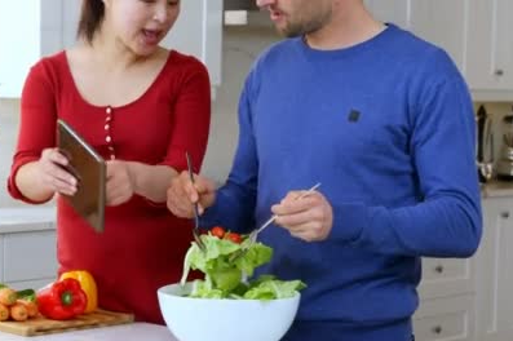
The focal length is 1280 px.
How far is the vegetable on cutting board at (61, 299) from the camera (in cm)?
246.3
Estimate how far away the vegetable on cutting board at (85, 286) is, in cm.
259.6
